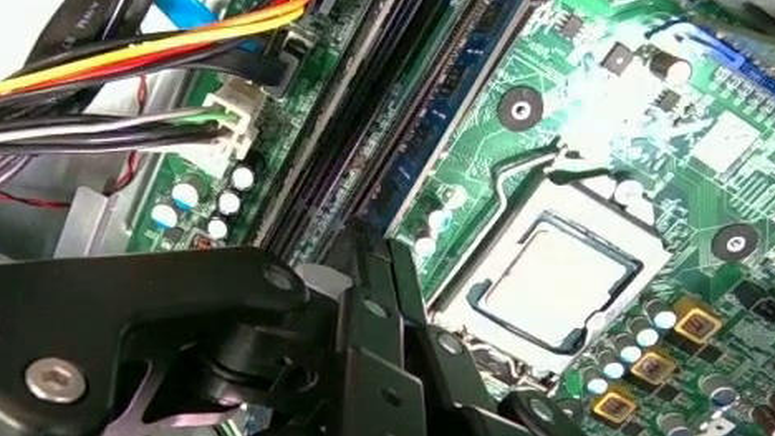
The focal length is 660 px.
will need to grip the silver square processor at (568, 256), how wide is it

~5.6 cm

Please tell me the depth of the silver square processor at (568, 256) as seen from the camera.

~18.8 cm

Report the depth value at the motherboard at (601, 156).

~17.8 cm

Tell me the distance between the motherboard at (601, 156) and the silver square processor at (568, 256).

~2.9 cm

